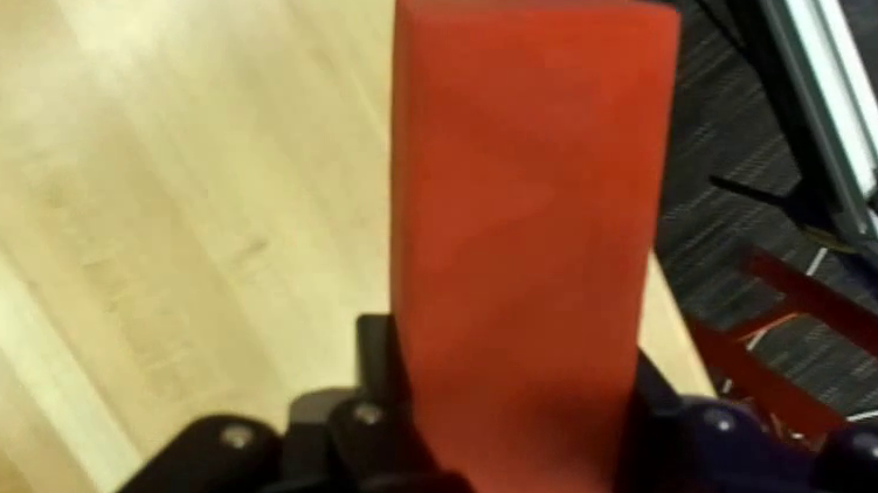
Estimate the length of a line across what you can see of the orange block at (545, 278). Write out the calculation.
Actual size: about 3.9 cm
Edge pixels: (391, 266), (642, 286)
Size in the image = sqrt((642 - 391)^2 + (286 - 266)^2) = 252 px
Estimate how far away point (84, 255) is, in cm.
38.4
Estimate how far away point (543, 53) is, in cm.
11.9
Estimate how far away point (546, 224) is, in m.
0.129
